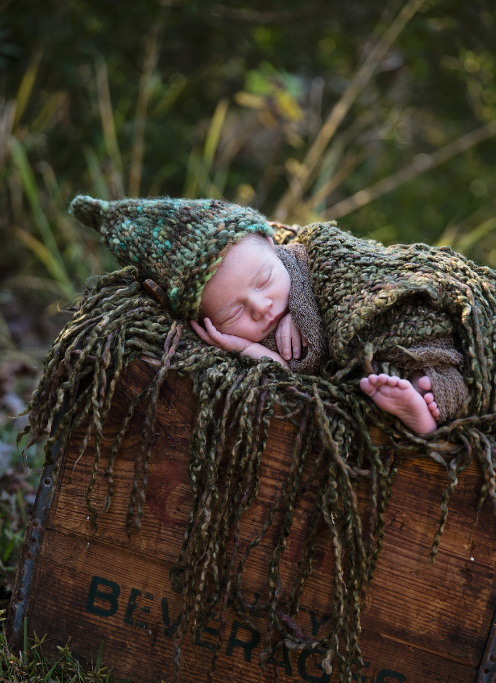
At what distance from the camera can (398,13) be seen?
3.59m

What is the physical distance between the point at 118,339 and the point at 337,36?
12.1 feet

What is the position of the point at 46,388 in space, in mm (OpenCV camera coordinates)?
(-515, 120, 1321)

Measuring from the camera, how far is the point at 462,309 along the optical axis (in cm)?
130

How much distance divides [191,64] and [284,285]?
10.3 feet

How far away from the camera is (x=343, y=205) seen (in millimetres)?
3389

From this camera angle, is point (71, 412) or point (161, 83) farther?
point (161, 83)

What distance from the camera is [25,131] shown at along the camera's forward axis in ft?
10.5

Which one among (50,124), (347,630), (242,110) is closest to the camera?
(347,630)

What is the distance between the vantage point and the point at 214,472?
123 centimetres

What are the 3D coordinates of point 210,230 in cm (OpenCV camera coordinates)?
(-11, -31, 147)

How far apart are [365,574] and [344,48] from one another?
156 inches

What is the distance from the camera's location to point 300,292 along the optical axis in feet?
5.13

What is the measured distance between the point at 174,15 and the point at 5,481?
3.27m

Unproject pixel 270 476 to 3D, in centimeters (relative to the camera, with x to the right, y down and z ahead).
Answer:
(6, 33, 127)

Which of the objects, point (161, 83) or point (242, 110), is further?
point (242, 110)

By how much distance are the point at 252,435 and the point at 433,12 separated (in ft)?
12.5

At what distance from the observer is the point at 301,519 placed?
1267 millimetres

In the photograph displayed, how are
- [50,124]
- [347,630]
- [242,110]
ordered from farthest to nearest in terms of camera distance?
[242,110]
[50,124]
[347,630]

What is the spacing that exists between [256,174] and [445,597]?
146 inches

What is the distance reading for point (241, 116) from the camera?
4.89 m

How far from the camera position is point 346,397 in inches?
49.1

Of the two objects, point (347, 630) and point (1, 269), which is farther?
point (1, 269)
